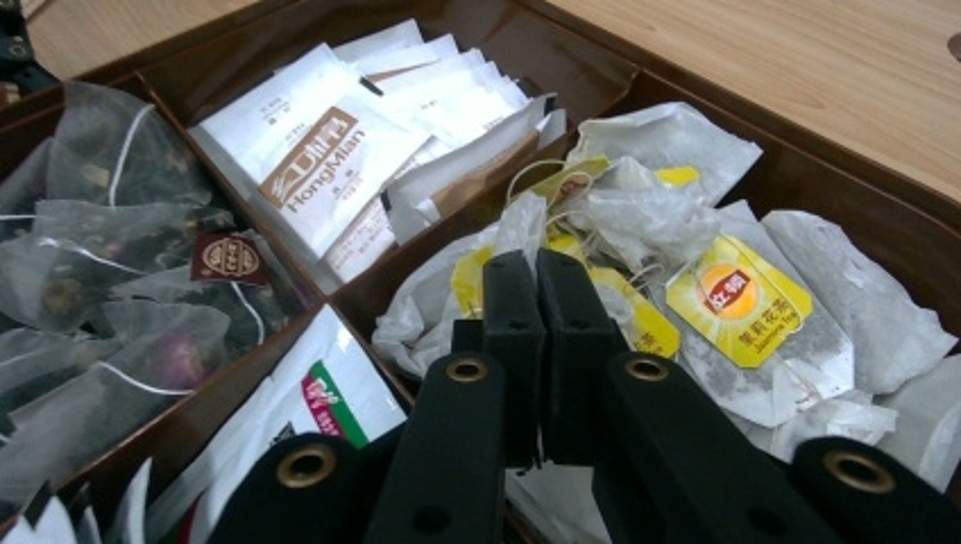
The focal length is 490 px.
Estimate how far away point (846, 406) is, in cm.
11.9
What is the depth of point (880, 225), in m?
0.13
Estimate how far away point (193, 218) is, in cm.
15.8
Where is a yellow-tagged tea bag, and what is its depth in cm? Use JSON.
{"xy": [735, 298], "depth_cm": 13.4}
